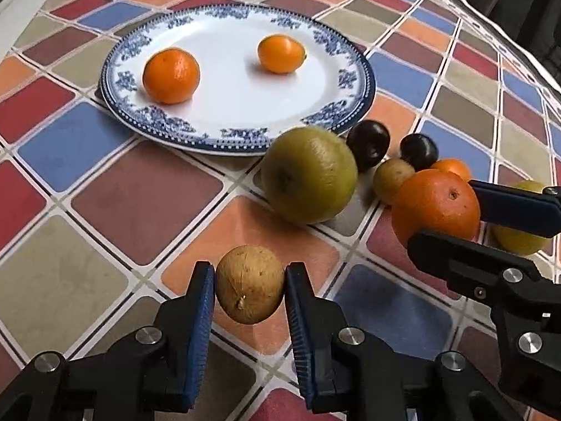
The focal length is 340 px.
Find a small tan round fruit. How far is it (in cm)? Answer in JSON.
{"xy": [251, 292], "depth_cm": 11.0}
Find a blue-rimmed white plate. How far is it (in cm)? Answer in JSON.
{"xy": [165, 125], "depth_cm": 20.6}
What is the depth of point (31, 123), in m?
0.22
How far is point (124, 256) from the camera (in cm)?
16.5
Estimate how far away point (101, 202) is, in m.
0.18
